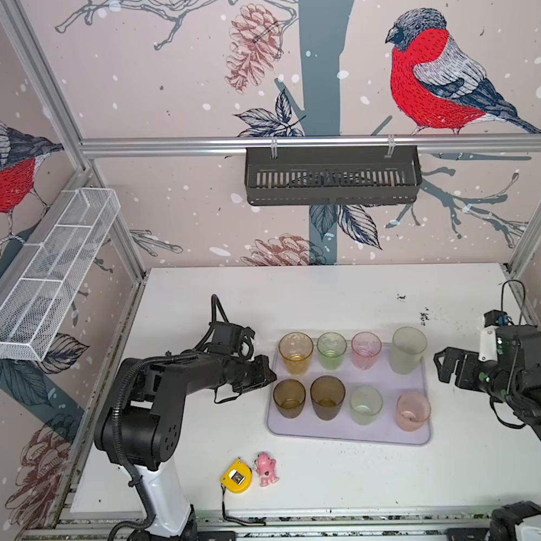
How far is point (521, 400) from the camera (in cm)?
55.3
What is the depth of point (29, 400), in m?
0.799
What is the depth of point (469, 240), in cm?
120.1
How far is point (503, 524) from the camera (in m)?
0.664
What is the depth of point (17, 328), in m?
0.706
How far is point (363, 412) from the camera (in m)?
0.926
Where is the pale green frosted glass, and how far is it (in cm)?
(406, 343), 93.1 cm
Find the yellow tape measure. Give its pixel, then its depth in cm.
(239, 476), 81.2 cm
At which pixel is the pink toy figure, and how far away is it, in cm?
(267, 468), 83.0 cm
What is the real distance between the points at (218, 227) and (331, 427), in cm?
64.3
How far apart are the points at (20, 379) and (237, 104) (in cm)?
73.7
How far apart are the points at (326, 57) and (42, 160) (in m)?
0.651
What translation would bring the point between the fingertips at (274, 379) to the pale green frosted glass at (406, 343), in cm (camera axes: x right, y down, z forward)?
31.5, -9.3, -5.2
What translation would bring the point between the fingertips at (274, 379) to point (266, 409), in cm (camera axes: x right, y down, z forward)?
-1.4, 6.0, -5.8
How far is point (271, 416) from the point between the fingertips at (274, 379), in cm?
10.0
